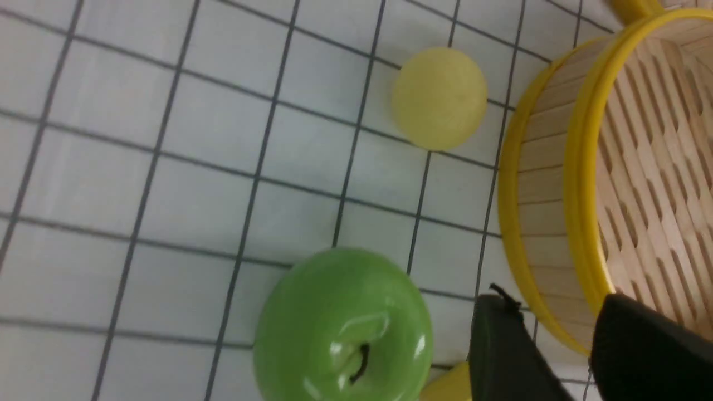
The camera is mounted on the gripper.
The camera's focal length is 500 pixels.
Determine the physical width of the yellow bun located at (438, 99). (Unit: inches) 2
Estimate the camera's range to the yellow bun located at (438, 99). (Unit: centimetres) 27
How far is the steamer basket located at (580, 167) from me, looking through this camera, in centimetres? 26
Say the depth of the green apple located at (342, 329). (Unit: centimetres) 20
